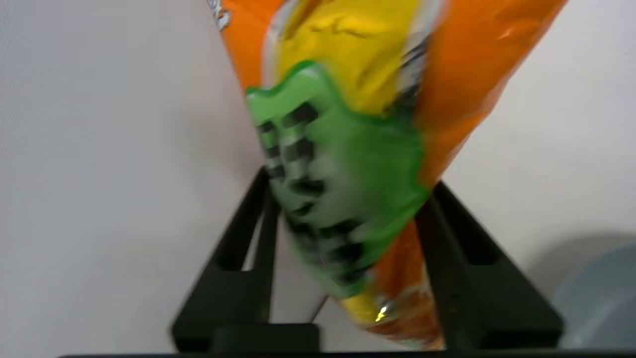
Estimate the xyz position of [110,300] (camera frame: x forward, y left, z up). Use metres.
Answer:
(0.161, 0.108, -0.059)

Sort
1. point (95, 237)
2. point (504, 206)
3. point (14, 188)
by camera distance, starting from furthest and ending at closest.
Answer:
point (504, 206) > point (95, 237) > point (14, 188)

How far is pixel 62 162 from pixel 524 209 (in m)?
0.23

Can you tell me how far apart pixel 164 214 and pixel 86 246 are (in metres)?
0.04

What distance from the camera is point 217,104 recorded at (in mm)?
143

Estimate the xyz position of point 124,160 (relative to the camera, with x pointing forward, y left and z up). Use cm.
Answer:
(13.3, 8.3, 1.0)

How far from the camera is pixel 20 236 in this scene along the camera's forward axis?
12.7 cm

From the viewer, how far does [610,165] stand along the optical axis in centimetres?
17.0

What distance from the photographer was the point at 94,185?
0.13m

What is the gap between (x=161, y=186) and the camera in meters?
0.15

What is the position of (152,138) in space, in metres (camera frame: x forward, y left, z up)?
(0.135, 0.072, 0.019)

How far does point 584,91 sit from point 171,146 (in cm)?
22.8

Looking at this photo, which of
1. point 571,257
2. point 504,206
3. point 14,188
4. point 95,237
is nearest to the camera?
point 14,188

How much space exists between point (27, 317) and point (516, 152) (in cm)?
27.3

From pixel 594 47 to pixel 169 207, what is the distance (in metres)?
0.26

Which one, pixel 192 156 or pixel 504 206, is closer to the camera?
pixel 192 156

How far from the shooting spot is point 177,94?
13.2 cm

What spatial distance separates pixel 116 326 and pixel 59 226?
0.07 meters

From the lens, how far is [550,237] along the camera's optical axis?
0.582 feet

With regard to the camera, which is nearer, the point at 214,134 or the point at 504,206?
the point at 214,134

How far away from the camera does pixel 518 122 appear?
0.669 ft

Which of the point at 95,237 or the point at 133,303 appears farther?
the point at 133,303

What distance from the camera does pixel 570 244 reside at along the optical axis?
0.559ft
